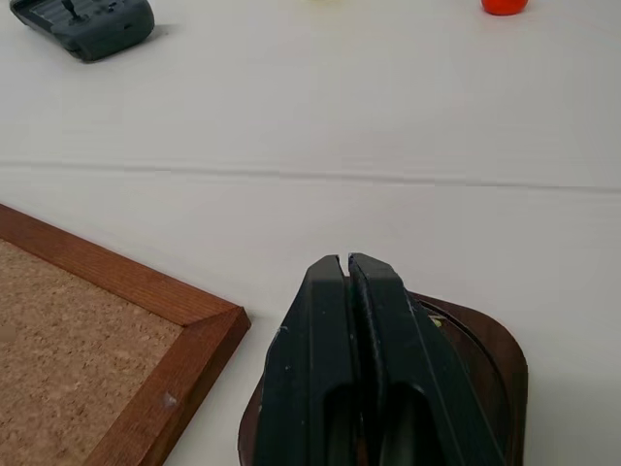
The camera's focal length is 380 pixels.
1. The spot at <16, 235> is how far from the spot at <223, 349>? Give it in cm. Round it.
I get 15 cm.
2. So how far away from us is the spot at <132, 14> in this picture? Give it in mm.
I'd estimate 372 mm.
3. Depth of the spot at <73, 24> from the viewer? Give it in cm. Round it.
Maybe 37 cm.
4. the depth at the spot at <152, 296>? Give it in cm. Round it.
I'd estimate 18 cm.
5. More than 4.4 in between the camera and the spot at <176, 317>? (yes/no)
Yes.
